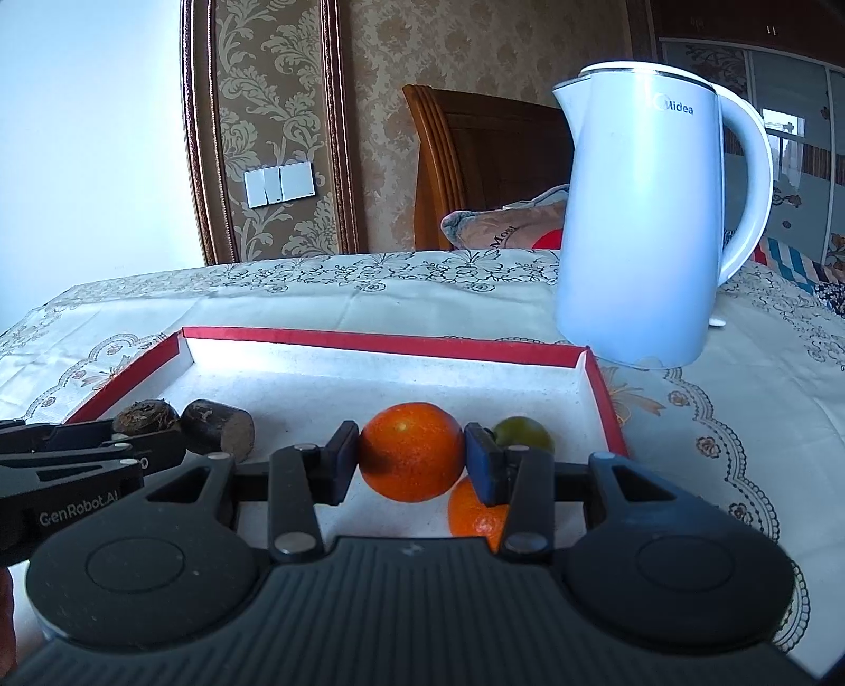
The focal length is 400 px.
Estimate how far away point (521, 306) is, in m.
0.37
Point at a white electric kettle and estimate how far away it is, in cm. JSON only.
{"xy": [645, 221], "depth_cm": 23.9}
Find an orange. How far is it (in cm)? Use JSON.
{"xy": [411, 451], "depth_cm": 12.2}
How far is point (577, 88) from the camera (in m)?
0.24
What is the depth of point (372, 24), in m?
0.89
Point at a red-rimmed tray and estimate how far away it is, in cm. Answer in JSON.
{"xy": [381, 340], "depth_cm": 26.3}
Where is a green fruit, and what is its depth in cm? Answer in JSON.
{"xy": [523, 433], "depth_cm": 17.4}
